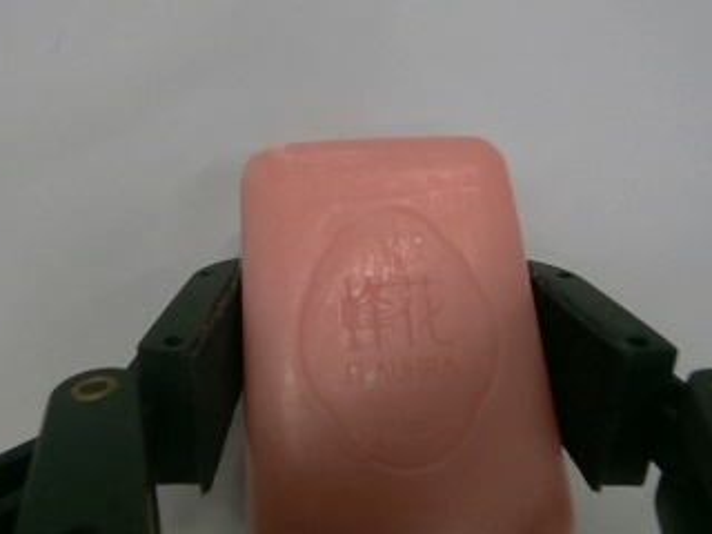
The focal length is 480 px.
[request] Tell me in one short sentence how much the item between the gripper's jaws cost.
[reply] The photo doesn't show what it cost, so I can't tell.
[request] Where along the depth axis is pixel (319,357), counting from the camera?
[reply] About 0.076 m
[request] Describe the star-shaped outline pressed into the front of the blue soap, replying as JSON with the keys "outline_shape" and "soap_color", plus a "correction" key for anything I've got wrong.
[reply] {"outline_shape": "rounded oval", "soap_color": "pink", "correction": "The outline is a rounded oval rather than a star, and the soap is pink, not blue."}
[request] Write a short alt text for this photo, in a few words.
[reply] Pink soap bar held between dark gripper jaws
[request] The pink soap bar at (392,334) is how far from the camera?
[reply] About 0.078 m
